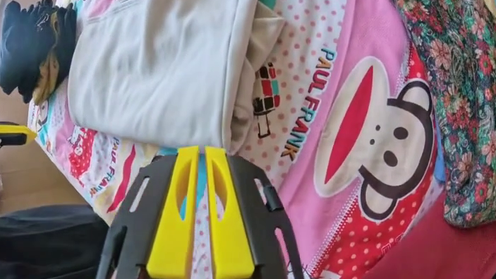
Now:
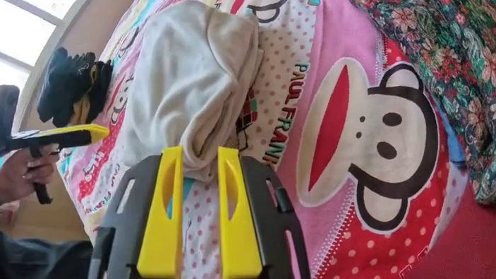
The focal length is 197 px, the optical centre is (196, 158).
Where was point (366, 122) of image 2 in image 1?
[380, 131]
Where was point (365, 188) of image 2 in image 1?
[368, 186]
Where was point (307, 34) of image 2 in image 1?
[336, 15]
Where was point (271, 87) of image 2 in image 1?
[294, 70]
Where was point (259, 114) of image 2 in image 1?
[282, 99]
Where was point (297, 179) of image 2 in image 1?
[315, 171]
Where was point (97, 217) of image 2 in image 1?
[105, 198]
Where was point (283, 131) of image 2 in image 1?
[305, 121]
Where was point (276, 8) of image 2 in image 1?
out of view
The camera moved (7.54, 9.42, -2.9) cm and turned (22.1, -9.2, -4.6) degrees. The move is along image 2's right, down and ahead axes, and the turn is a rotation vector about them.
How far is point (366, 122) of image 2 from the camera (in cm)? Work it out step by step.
In image 1: (380, 131)
Lens distortion: too large to triangulate
Depth by eye ~ 17.7 cm
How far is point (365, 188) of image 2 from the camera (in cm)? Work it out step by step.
In image 1: (368, 186)
Lens distortion: too large to triangulate
Depth by eye ~ 16.5 cm
